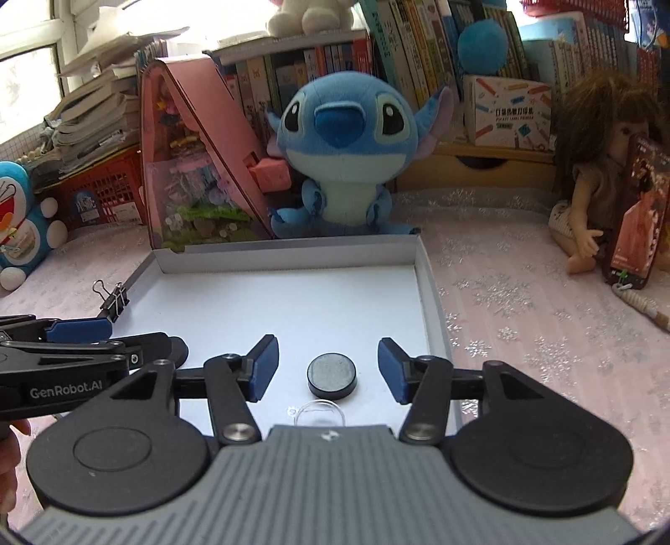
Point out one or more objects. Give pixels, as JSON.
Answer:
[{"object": "clear round lid", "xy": [318, 413]}]

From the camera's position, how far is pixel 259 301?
0.285 m

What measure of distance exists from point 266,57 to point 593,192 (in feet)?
1.500

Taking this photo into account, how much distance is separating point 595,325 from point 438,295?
0.165m

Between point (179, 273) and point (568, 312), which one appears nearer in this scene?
point (568, 312)

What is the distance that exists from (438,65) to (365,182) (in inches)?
9.21

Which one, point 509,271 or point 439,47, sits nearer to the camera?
point 509,271

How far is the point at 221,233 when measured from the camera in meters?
0.360

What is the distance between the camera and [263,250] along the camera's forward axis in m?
0.313

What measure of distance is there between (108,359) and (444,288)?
263 millimetres

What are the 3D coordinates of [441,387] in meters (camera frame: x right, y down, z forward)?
(0.029, 0.032, 0.075)

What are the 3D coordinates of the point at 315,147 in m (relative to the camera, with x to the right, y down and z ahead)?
(-0.015, -0.113, 0.283)

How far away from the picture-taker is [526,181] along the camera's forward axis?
1.165ft

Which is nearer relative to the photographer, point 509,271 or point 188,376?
point 188,376

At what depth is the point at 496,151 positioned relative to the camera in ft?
1.152

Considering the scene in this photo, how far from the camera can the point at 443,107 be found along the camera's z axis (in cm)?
31.5

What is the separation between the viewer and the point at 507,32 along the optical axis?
0.963 ft

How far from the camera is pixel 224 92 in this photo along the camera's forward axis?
0.331 meters
